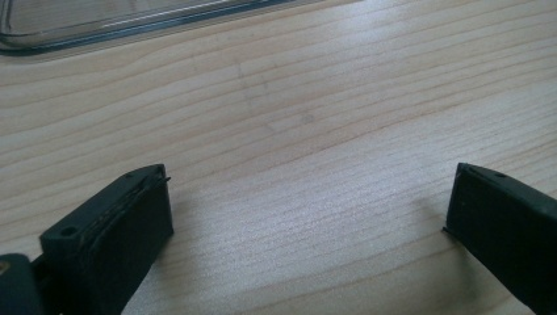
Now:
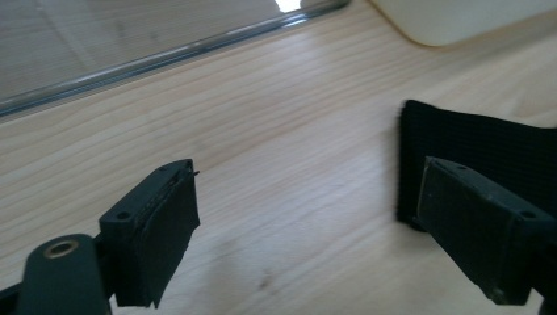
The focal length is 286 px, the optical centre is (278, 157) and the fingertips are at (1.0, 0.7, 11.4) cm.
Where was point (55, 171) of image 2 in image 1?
[119, 125]
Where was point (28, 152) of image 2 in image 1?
[89, 97]
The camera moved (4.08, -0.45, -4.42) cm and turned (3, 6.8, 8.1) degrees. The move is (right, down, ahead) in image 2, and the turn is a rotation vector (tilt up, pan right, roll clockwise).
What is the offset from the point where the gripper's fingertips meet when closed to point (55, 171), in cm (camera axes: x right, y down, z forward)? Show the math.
Match in image 1: (119, 125)
Lens distortion: small, but the point shifts too little to triangulate reliably
Depth by eye ≈ 15.1 cm
Right of the camera = (x - centre x) · depth / focal length = (55 - 278) · 15.1 / 286 = -11.8 cm
Down from the camera = (y - centre y) · depth / focal length = (171 - 157) · 15.1 / 286 = 0.7 cm
From the fingertips = (right, down, depth) - fingertips = (-11.8, 0.7, 15.1) - (1.0, 0.7, 11.4) = (-12.8, 0.0, 3.7) cm
Would the fingertips close on that exact spot? no
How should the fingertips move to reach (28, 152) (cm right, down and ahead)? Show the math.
Match in image 1: (89, 97)
Lens distortion: small, but the point shifts too little to triangulate reliably
Depth by eye ≈ 15.6 cm
Right of the camera ≈ -13.8 cm
Down from the camera ≈ -0.3 cm
From the fingertips = (right, down, depth) - fingertips = (-13.8, -0.3, 15.6) - (1.0, 0.7, 11.4) = (-14.8, -1.0, 4.2) cm
Would the fingertips close on that exact spot? no
